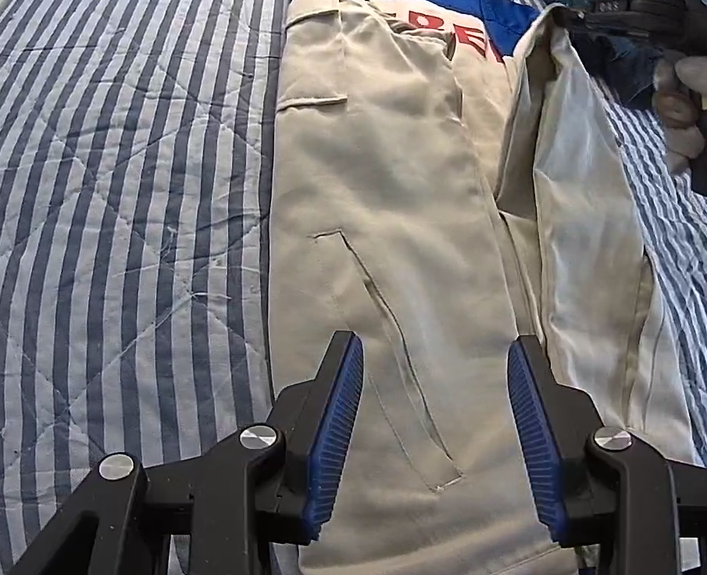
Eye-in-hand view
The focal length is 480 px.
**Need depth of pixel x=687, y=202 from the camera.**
~18.5 in

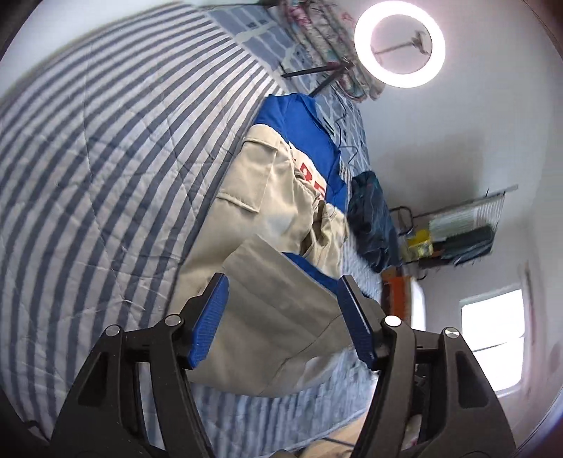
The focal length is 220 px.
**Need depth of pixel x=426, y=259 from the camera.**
~97.2 in

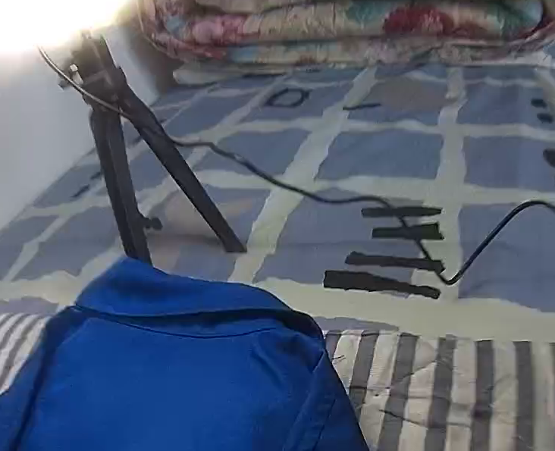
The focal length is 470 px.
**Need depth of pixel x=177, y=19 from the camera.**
~32.9 in

